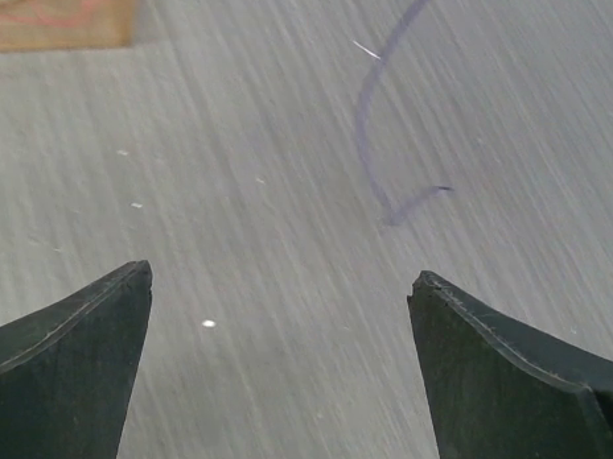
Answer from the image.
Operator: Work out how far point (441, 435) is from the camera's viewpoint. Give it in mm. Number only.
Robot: 123
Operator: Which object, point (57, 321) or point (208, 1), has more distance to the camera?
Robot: point (208, 1)
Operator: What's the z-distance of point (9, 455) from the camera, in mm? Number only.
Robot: 75
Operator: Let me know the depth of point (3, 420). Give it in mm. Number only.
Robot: 73
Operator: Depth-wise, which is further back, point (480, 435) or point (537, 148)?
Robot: point (537, 148)
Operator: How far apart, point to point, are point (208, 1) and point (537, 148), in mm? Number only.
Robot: 281
